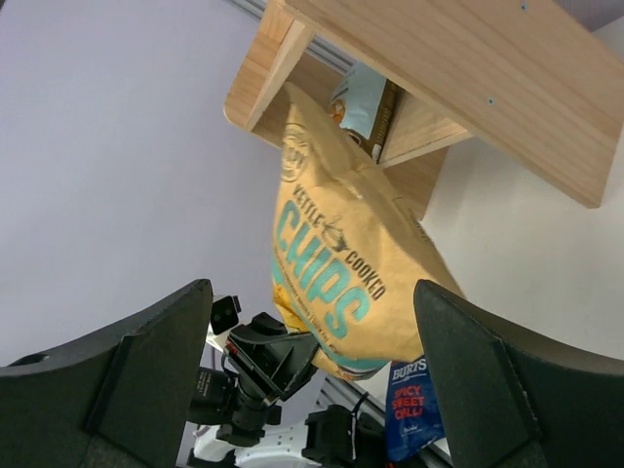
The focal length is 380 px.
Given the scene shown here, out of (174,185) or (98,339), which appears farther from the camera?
(174,185)

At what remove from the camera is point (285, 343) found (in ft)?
1.351

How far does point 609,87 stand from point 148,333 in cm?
62.1

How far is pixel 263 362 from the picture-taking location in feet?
1.407

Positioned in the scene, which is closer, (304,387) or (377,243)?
(377,243)

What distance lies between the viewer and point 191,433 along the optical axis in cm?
84.5

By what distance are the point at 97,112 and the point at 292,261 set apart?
0.694 metres

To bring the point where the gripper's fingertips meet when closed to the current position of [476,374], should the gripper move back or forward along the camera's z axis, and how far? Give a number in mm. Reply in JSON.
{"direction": "back", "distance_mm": 57}

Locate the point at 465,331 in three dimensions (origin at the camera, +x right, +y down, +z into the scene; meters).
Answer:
(0.039, 0.024, 0.098)

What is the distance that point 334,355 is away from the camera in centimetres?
31.8

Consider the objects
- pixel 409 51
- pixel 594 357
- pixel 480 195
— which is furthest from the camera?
pixel 480 195

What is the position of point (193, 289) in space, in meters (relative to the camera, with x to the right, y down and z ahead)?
(-0.042, 0.017, 0.130)

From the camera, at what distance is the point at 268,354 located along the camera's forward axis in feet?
1.413

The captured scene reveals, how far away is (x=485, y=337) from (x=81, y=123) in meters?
0.897

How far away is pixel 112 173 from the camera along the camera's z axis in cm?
79.1

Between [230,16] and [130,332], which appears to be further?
[230,16]

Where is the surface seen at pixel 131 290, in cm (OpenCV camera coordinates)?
(-39.1, 11.0, 80.3)

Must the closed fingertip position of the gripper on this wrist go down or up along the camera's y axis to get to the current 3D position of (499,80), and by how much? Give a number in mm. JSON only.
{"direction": "up", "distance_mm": 198}

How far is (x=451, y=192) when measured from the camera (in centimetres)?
78.9

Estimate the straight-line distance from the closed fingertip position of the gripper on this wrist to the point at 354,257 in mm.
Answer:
119

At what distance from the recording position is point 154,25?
81.5cm

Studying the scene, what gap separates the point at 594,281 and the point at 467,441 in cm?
46.0

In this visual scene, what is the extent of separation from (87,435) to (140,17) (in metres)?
0.956

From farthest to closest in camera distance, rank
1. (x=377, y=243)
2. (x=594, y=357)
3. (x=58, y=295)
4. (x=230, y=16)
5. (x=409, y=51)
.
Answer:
(x=230, y=16) → (x=58, y=295) → (x=409, y=51) → (x=377, y=243) → (x=594, y=357)

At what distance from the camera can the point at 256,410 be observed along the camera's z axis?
0.479 metres

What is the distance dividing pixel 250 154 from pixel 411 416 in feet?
2.066

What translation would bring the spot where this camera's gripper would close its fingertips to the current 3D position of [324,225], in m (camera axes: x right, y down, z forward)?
(0.008, -0.028, 0.126)
